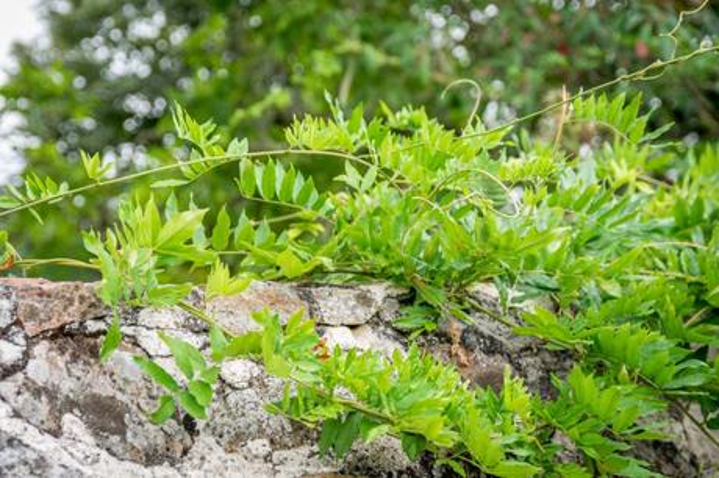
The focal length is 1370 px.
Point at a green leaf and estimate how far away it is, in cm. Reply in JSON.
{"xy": [180, 228], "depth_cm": 152.7}
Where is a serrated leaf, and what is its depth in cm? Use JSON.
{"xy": [157, 374], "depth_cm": 148.1}
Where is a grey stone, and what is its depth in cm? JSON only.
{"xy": [349, 303], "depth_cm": 178.3}
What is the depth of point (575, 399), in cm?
167.6
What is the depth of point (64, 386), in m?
1.53
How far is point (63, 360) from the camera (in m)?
1.55
